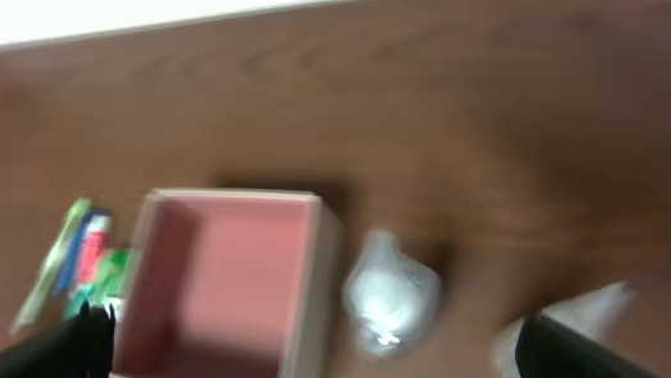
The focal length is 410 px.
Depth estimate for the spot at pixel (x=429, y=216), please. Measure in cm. Somewhere near 43.9 cm.
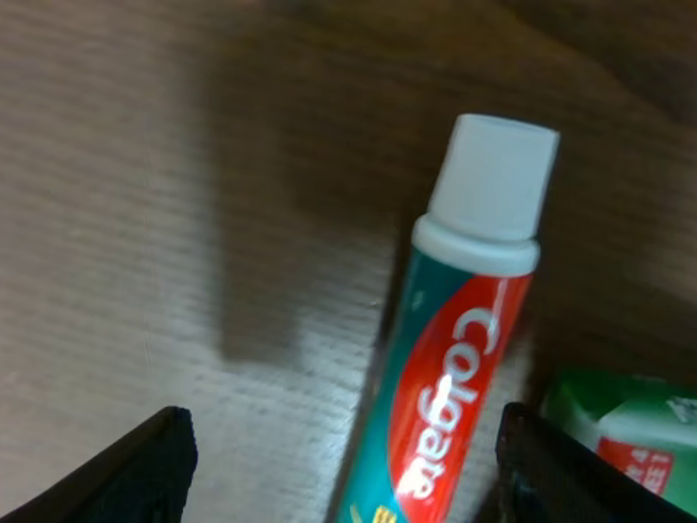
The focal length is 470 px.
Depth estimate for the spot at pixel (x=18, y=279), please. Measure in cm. Somewhere near 10.6 cm.
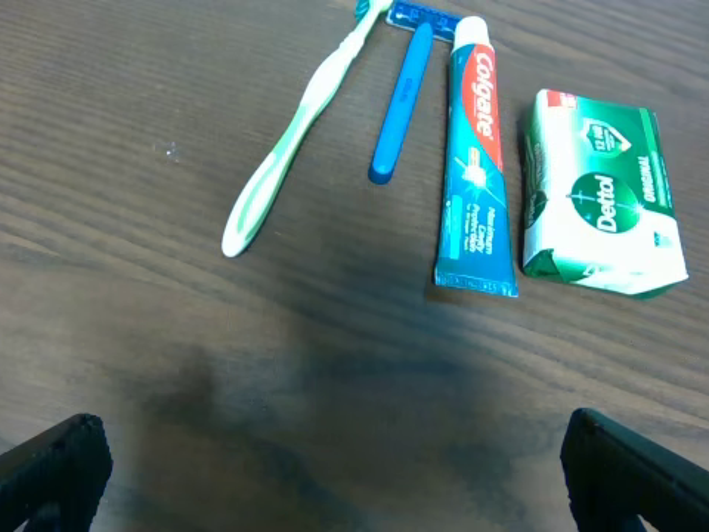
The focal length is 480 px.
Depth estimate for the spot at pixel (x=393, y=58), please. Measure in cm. Somewhere near 25.0 cm.
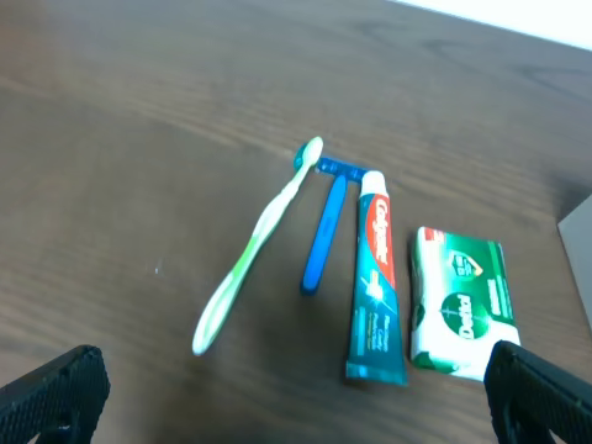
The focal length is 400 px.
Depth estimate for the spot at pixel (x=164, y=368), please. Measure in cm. Somewhere near 20.7 cm.
